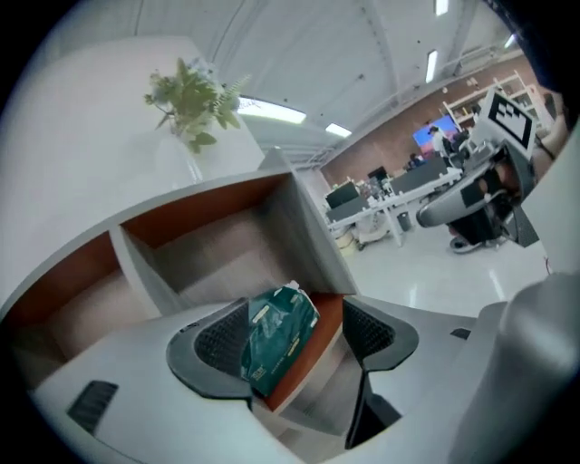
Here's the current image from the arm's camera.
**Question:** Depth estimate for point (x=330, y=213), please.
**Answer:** approximately 103.4 inches

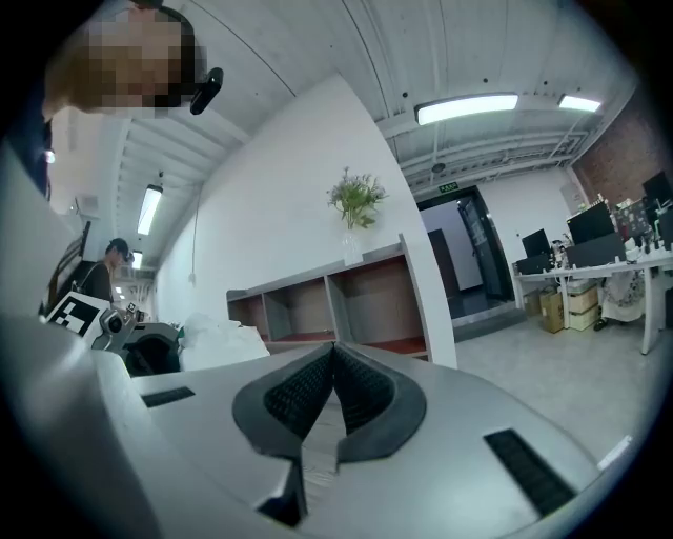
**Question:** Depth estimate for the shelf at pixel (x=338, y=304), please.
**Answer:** approximately 20.8 inches

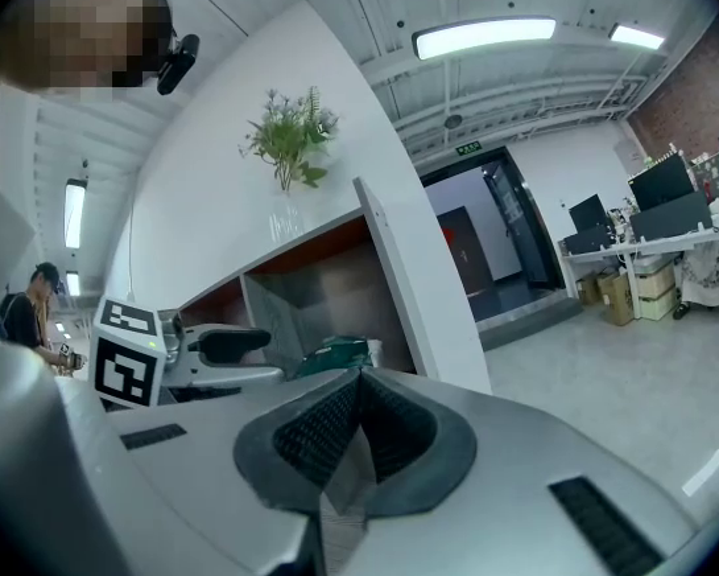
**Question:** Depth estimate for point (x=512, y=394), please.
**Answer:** approximately 66.1 inches

